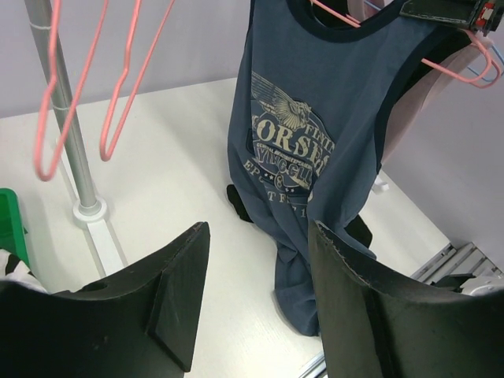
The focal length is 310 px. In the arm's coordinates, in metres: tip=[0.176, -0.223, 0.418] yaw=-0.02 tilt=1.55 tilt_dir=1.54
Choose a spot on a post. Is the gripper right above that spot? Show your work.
Post: pixel (75, 157)
Going straight down, the gripper lands at: (188, 367)
Gap right in the image ≈ -0.200 m
Gap up in the image ≈ 0.220 m
Image right, in the arm's axes = (cos(yaw), sin(yaw)) = (cos(-0.02), sin(-0.02)) = (1.000, -0.020)
Image up, in the arm's axes = (-sin(yaw), cos(yaw)) = (0.020, 1.000)
Move = gap right × image right + gap up × image up = -0.200 × (1.000, -0.020) + 0.220 × (0.020, 1.000) = (-0.196, 0.224) m
New position = tip + move = (0.176, -0.223) + (-0.196, 0.224) = (-0.020, 0.001) m
Length of the move = √((-0.196)² + 0.224²) = 0.298 m
Lined up (within 0.02 m)? 0.298 ≥ 0.02, so no
